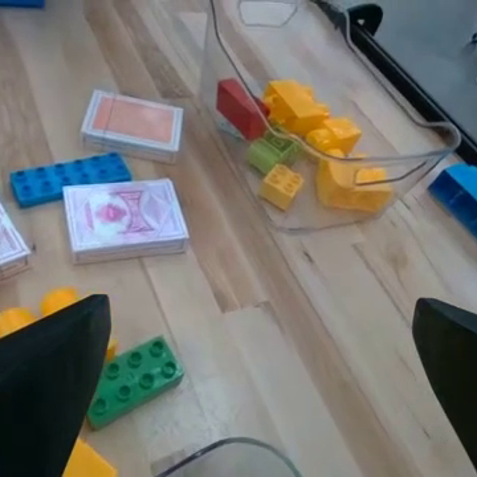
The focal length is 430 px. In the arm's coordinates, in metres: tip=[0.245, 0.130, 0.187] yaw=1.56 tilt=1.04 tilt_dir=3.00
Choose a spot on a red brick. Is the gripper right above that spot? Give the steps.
Red brick: pixel (240, 107)
Spot straight below the gripper: (169, 467)
Error right in the picture ≈ 0.038 m
Error up in the picture ≈ 0.306 m
Picture right, in the arm's axes = (cos(yaw), sin(yaw)) = (cos(1.56), sin(1.56)) = (0.011, 1.000)
Picture up, in the arm's axes = (-sin(yaw), cos(yaw)) = (-1.000, 0.011)
Move = error right · picture right + error up · picture up = 0.038 · (0.011, 1.000) + 0.306 · (-1.000, 0.011) = (-0.306, 0.041) m
Target = tip + move = (0.245, 0.130) + (-0.306, 0.041) = (-0.061, 0.171) m
Distance to move = √((-0.306)² + 0.041²) = 0.309 m
Lined up (within 0.02 m)? 0.309 ≥ 0.02, so no
